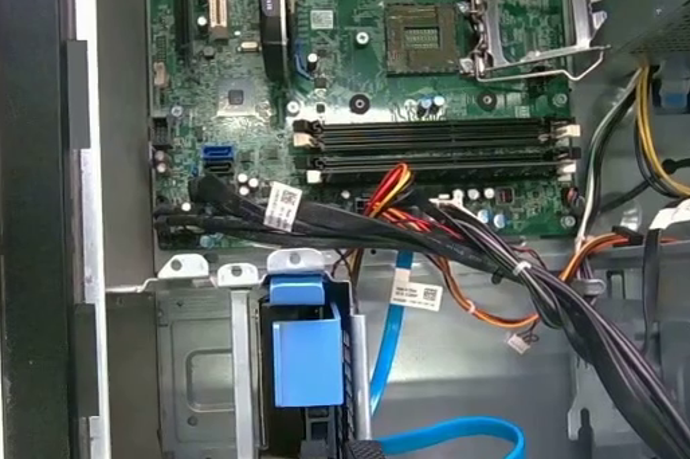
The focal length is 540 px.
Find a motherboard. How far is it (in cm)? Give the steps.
Pixel: (414, 54)
Edges: (151, 84), (568, 84)
Apparent size = 568 − 151 = 417 px
Real size ≈ 24.1 cm
Distance = focal length × real size ÷ apparent size = 540 × 24.1 ÷ 417 = 31.2 cm
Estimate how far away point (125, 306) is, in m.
0.250
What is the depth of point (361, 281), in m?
0.318
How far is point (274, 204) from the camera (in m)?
0.232
